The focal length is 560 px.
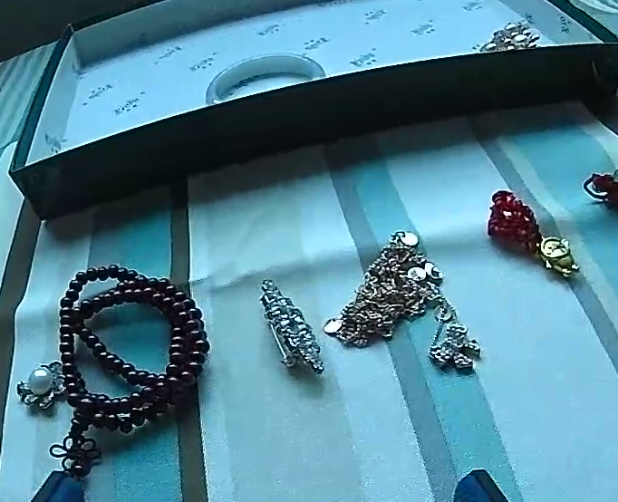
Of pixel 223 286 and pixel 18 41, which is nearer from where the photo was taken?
pixel 223 286

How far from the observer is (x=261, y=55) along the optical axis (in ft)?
1.138

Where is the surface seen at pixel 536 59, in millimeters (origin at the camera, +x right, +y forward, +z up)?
(113, 250, 98)

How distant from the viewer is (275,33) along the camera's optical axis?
14.57 inches

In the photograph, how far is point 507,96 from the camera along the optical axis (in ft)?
0.873

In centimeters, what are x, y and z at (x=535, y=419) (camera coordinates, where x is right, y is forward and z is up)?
(7.1, 15.7, -5.0)

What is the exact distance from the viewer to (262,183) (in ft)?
0.831

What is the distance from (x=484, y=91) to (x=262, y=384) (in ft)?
0.596

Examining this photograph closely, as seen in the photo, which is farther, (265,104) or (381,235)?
(265,104)

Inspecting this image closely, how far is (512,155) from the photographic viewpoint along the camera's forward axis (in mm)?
245

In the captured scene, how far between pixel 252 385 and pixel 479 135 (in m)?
0.164

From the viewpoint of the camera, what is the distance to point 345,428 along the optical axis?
164mm

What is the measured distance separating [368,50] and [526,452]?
10.25 inches

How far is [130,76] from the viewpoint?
0.360m

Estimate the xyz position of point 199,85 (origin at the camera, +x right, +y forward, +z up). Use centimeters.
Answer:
(-6.5, 33.0, 10.4)

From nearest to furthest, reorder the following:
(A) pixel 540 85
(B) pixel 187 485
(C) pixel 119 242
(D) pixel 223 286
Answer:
(B) pixel 187 485 → (D) pixel 223 286 → (C) pixel 119 242 → (A) pixel 540 85

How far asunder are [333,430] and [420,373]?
34mm

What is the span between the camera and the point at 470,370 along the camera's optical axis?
0.172m

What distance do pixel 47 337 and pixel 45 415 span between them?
37mm

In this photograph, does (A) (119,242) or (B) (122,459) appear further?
(A) (119,242)

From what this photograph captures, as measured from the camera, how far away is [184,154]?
256mm

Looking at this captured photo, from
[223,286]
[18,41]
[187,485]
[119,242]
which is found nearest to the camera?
[187,485]

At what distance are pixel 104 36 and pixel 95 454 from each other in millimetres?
339
